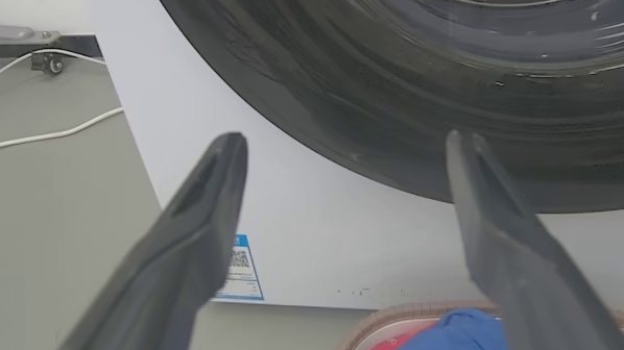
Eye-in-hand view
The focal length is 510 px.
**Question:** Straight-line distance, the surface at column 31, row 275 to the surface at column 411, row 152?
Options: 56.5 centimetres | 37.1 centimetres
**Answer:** 56.5 centimetres

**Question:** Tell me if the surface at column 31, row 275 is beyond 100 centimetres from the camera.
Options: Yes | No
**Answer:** No

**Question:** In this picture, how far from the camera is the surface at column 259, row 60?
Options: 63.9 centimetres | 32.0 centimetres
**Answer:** 32.0 centimetres

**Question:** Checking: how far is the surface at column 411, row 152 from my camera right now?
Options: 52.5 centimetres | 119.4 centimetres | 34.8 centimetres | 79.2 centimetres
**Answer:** 34.8 centimetres

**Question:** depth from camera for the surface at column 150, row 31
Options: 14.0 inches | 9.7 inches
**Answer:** 14.0 inches

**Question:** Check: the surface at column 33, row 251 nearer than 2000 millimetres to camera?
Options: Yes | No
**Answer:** Yes

